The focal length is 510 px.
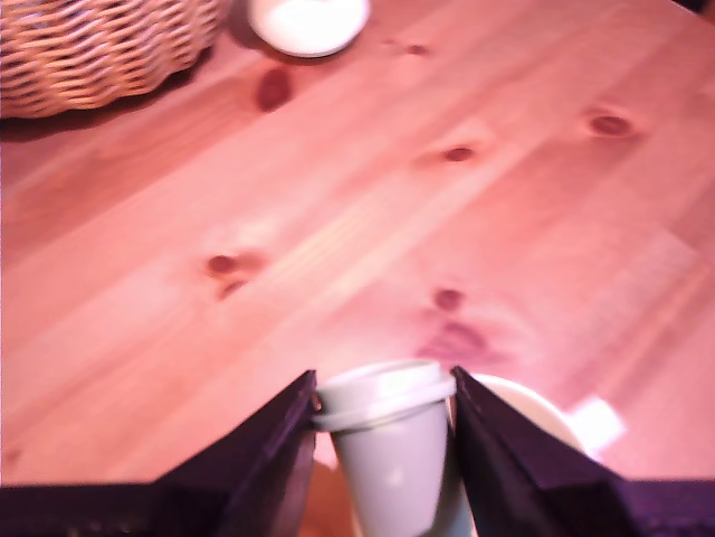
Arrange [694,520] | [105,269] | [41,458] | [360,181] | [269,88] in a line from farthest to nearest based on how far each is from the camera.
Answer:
[269,88] > [360,181] > [105,269] > [41,458] > [694,520]

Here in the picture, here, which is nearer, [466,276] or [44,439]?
[44,439]

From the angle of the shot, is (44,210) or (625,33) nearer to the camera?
(44,210)

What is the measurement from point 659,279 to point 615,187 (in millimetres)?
63

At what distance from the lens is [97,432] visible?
0.234 metres

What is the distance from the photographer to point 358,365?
0.829 ft

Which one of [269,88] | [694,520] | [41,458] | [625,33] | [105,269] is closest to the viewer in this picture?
[694,520]

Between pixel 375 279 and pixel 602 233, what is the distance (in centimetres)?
13.5

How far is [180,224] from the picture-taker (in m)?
0.287

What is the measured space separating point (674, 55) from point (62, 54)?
0.398 m

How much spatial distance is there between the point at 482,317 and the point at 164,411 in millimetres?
164

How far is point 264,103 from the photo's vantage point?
33.1cm

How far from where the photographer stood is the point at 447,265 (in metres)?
0.280

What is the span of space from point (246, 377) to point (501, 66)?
0.885ft

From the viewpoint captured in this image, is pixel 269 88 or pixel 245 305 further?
pixel 269 88

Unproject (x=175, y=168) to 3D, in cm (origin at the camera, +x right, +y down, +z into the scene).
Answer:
(-10.8, -6.0, 30.5)

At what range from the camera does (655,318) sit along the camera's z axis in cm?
27.0

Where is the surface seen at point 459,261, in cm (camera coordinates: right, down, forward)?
(5.8, -0.4, 28.2)

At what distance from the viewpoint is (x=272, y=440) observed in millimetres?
95

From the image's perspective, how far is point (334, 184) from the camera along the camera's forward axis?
0.995 feet

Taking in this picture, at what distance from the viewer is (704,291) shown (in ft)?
0.911

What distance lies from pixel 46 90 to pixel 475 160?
0.816 ft

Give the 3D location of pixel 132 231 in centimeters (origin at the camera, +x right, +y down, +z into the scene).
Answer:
(-12.4, -2.1, 28.4)
